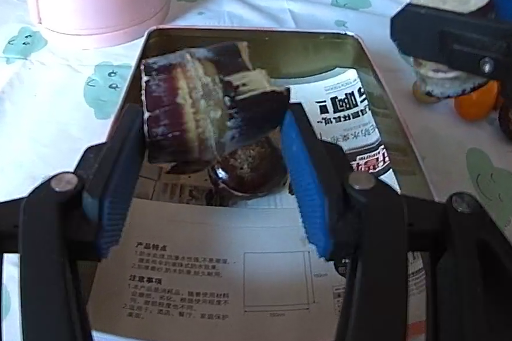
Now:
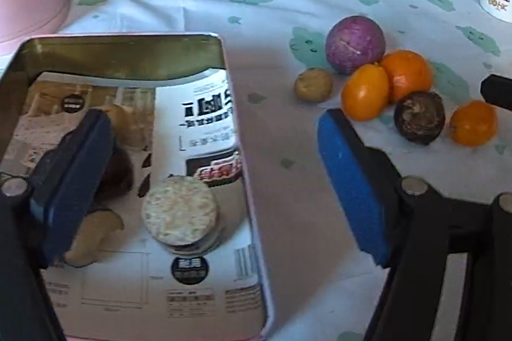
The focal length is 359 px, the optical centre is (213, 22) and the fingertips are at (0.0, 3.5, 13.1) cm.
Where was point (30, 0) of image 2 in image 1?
out of view
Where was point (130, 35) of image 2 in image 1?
[264, 30]
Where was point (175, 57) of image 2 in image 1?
[305, 55]
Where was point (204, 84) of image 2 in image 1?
[335, 83]
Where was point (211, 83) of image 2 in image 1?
[342, 82]
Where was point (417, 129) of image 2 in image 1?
out of view
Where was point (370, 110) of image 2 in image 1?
[480, 111]
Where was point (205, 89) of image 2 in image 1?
[336, 87]
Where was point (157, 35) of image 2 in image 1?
[292, 32]
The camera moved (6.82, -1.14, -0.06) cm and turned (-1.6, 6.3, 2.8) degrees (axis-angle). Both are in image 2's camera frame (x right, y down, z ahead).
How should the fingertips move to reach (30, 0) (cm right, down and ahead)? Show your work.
Match in image 1: out of view, so can't triangulate
Estimated depth ≈ 30.3 cm
Right of the camera ≈ -17.1 cm
Down from the camera ≈ -2.0 cm
From the fingertips = (right, down, depth) - fingertips = (-17.1, -2.0, 30.3) - (0.0, 3.5, 13.1) = (-17.1, -5.5, 17.2) cm
Between the fingers? no
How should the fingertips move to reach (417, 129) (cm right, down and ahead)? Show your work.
Match in image 1: out of view, so can't triangulate
Estimated depth ≈ 20.6 cm
Right of the camera ≈ 13.8 cm
Down from the camera ≈ 7.2 cm
From the fingertips = (right, down, depth) - fingertips = (13.8, 7.2, 20.6) - (0.0, 3.5, 13.1) = (13.8, 3.7, 7.5) cm
Between the fingers? no
